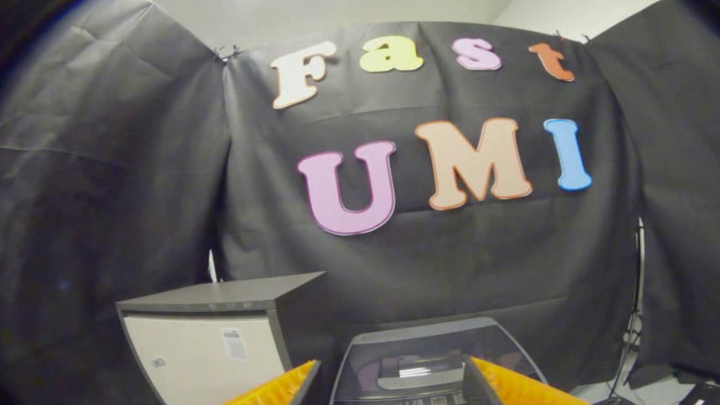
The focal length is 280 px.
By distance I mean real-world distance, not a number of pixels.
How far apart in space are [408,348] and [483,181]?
22.25 inches

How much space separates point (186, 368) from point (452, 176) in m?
0.831

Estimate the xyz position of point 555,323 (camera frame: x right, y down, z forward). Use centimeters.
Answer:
(62.1, 42.2, 67.2)

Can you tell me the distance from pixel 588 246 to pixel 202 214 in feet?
4.080

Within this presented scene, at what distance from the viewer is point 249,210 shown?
88.2cm

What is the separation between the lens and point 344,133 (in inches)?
34.64

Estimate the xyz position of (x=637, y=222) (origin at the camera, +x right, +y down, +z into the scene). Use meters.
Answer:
(1.013, 0.024, 0.677)

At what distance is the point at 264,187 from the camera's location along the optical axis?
0.893 m

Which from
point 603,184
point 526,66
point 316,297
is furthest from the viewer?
point 526,66

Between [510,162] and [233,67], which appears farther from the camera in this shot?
[233,67]

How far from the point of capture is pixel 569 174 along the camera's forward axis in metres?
0.746

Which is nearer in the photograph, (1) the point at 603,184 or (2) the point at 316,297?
(2) the point at 316,297

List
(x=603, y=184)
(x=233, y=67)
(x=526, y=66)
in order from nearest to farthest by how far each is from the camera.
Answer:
(x=603, y=184) < (x=526, y=66) < (x=233, y=67)

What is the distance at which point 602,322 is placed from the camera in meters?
0.643

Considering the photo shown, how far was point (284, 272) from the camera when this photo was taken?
836 mm

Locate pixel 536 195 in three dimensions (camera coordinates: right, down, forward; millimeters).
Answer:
(534, -46, 755)

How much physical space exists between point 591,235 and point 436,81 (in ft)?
2.554

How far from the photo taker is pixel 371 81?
90.5 cm

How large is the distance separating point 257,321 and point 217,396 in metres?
0.212

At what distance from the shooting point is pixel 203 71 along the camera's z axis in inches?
34.32

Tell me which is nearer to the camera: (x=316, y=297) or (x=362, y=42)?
(x=316, y=297)

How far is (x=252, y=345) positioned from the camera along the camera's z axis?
12.68 inches

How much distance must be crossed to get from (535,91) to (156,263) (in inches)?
53.97
